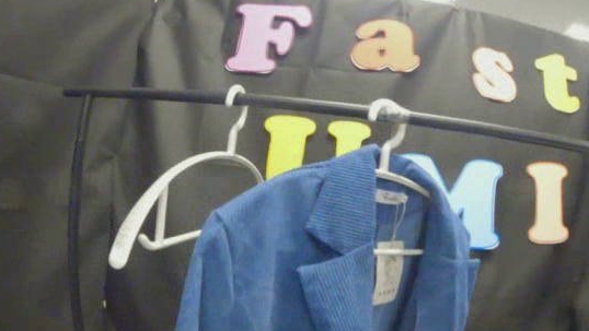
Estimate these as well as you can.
- Report the depth value at the spot at pixel column 461, row 256.
[a] 7 inches [b] 11 inches [c] 17 inches [d] 5 inches
- c
- If I'm looking through this camera, how far away is the spot at pixel column 455, row 51?
[a] 21 inches [b] 44 inches [c] 10 inches [d] 5 inches
- b
- Find the distance between the spot at pixel column 454, row 97 and the camera.
[a] 22 inches [b] 81 inches [c] 43 inches
- c
- Find the depth of the spot at pixel column 425, row 38.
[a] 18 inches [b] 11 inches [c] 28 inches [d] 45 inches
- d
